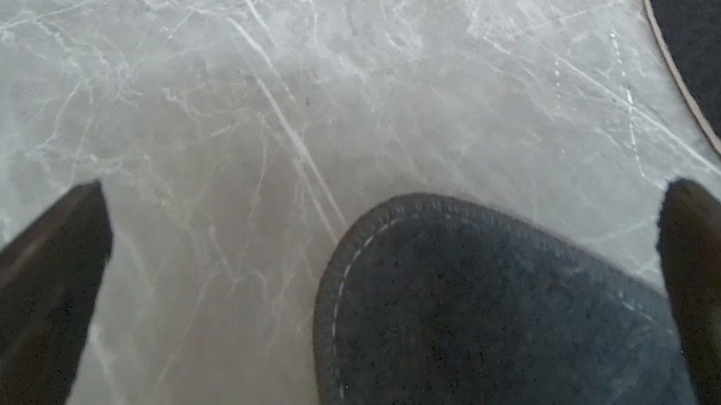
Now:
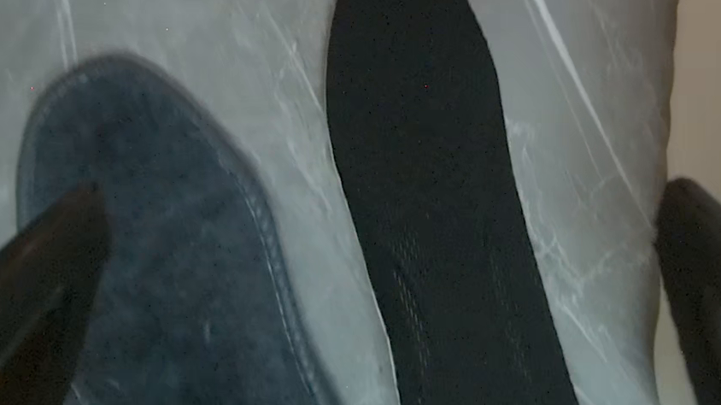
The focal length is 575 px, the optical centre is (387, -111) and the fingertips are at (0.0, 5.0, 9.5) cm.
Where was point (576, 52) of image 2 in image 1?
out of view
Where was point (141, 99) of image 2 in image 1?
[465, 249]
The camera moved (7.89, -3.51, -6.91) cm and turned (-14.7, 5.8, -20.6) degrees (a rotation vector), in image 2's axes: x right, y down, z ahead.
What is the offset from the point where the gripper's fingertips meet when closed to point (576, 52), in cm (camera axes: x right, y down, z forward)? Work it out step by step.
Same point in image 1: out of view, so can't triangulate
Depth ≈ 28.2 cm
Right of the camera ≈ 9.3 cm
Down from the camera ≈ 7.5 cm
From the fingertips = (right, down, depth) - fingertips = (9.3, 7.5, 28.2) - (0.0, 5.0, 9.5) = (9.3, 2.5, 18.7) cm
Between the fingers? no
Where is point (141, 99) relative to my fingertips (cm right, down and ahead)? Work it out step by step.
Same point in image 1: (465, 249)
Lens distortion: small
Corrected for the turn = (465, 249) rotated by (14.7, -5.8, 20.6) degrees = (310, 66)
Disparity in x = 310 - 141 = 169 px
Pixels from centre = 310 - 387 = -77 px
Depth = (focal length · move right - pixels from centre · move ahead) / disparity = (575 · 7.89 - (-77) · (-6.91)) / 169 = (4536.75 - 532.07) / 169 = 4004.68 / 169 = 23.7 cm
Right of the camera ≈ -10.1 cm
Down from the camera ≈ 8.1 cm
From the fingertips = (right, down, depth) - fingertips = (-10.1, 8.1, 23.7) - (0.0, 5.0, 9.5) = (-10.1, 3.1, 14.2) cm
Between the fingers? no
